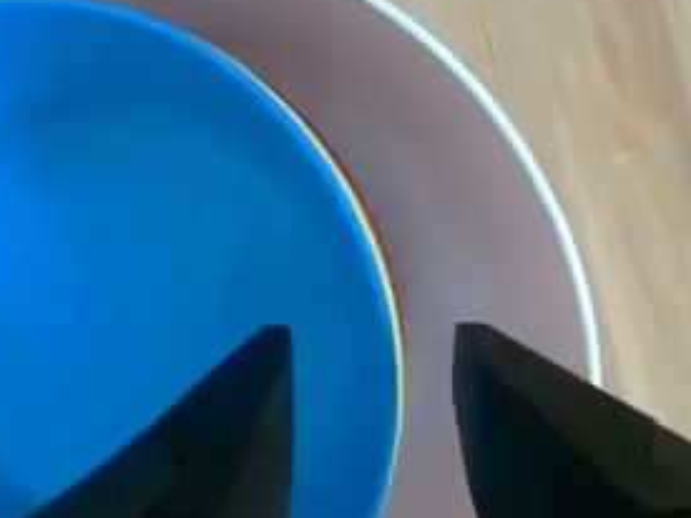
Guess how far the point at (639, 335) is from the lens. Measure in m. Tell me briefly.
Roughly 0.186m from the viewpoint.
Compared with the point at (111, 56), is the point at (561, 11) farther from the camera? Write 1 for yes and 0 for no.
1
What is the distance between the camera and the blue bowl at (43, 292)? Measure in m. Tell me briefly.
Roughly 0.164m.
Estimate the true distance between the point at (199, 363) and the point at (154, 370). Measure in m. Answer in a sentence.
The distance is about 0.010m.
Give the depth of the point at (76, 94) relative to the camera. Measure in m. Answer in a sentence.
The camera is 0.145m from the point at (76, 94).
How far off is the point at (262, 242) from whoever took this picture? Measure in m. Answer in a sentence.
The depth is 0.152m.
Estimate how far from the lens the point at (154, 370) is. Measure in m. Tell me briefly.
Estimated at 0.163m.
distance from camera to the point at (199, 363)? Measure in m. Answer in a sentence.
It's about 0.161m away.
